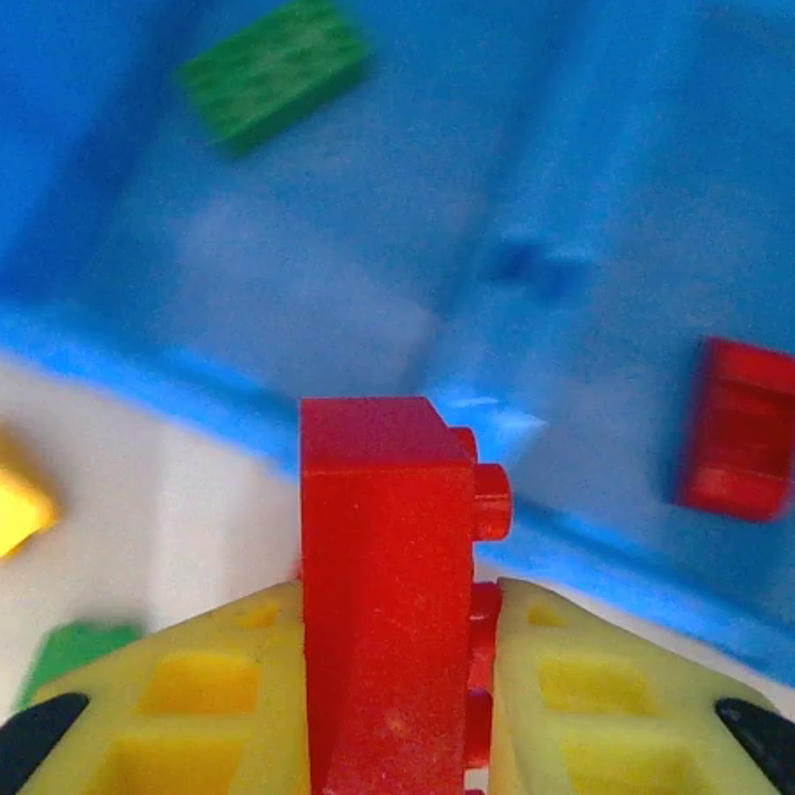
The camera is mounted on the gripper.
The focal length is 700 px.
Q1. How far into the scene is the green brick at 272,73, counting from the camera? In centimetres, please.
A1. 24.5 cm

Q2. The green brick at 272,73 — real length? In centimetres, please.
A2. 6.2 cm

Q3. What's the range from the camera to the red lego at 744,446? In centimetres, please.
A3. 23.8 cm

